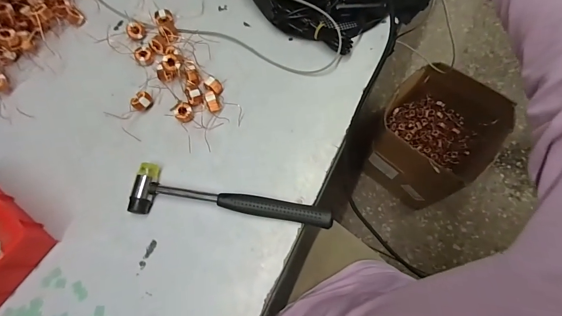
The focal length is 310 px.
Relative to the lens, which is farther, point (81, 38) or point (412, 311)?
point (81, 38)

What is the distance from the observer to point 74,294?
34.9cm

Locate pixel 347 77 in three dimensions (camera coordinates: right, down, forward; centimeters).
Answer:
(8.8, -10.6, 41.0)

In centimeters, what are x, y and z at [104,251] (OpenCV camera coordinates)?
(-20.6, 10.9, 36.3)

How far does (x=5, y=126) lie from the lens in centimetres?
42.0

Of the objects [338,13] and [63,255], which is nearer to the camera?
[63,255]

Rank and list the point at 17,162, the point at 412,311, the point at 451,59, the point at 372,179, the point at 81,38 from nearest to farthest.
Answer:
1. the point at 412,311
2. the point at 17,162
3. the point at 81,38
4. the point at 372,179
5. the point at 451,59

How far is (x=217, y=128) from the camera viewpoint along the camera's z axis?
0.405 metres

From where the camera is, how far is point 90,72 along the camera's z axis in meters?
0.438

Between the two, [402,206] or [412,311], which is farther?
[402,206]

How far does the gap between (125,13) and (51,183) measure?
0.860 feet

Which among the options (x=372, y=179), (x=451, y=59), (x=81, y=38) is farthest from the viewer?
(x=451, y=59)

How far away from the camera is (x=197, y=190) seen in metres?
0.382

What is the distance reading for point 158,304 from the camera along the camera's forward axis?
34.7 cm

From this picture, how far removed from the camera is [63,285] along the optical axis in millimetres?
355

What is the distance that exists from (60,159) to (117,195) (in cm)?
10.4

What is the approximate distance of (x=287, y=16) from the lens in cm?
42.4

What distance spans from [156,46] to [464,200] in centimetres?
104.1

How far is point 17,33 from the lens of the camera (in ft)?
1.389

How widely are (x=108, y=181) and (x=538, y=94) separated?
45.3cm

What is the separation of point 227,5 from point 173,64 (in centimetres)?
14.2

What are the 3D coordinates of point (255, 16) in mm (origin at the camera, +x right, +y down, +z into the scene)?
(-38, -213, 464)

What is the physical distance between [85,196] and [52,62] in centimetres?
21.0
